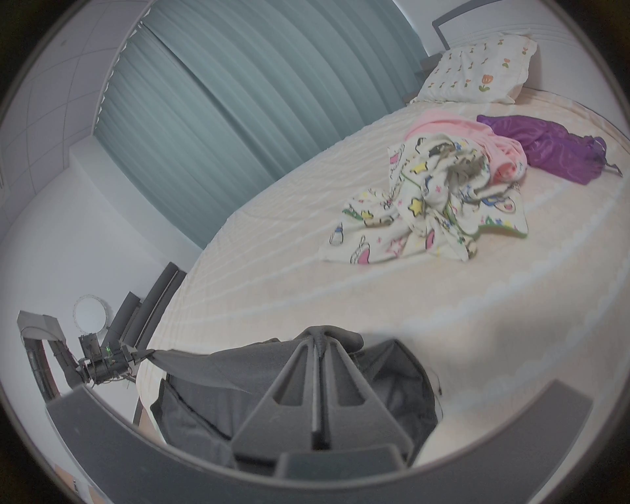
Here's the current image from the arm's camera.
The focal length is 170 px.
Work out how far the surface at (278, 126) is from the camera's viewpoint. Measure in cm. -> 117.0 centimeters
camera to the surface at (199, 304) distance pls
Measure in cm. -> 49.7 centimeters
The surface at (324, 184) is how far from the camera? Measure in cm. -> 53.5 centimeters
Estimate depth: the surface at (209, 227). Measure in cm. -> 203.5 centimeters
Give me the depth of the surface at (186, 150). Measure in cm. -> 130.3 centimeters
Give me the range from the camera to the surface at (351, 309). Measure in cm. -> 19.4 centimeters
